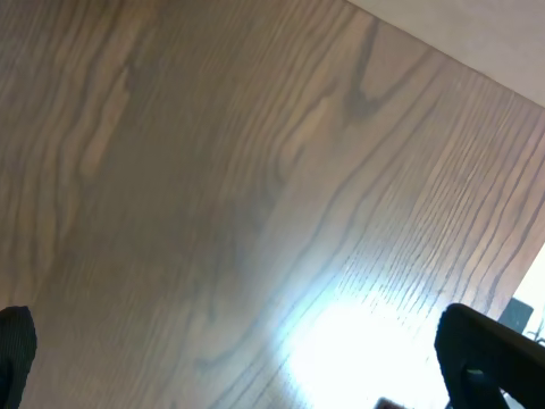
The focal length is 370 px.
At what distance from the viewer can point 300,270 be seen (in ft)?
1.29

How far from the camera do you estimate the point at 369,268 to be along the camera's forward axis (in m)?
0.40

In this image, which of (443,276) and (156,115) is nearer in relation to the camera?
(156,115)

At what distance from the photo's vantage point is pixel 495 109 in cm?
39.4

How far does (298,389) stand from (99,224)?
0.28 metres

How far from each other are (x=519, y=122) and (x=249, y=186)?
28.4 centimetres

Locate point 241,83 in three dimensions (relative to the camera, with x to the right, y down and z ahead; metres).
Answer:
(-0.032, -0.122, 0.368)

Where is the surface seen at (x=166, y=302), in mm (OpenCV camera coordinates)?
(-113, 104, 383)

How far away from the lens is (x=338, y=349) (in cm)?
40.4

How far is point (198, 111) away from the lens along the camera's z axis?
0.37m

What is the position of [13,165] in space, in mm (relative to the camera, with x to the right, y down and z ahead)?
(-268, -40, 355)

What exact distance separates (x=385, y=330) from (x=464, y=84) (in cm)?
26.7

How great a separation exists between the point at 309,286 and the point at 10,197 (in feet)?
1.07

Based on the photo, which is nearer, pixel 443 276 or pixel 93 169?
pixel 93 169

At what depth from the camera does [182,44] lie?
36.0 cm

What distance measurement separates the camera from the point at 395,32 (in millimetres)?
377

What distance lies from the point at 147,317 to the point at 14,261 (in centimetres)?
15.3

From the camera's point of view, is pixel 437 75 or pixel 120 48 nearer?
pixel 120 48

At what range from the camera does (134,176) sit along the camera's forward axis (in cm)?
36.7

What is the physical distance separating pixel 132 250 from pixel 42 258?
0.315 ft

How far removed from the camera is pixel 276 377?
1.317ft
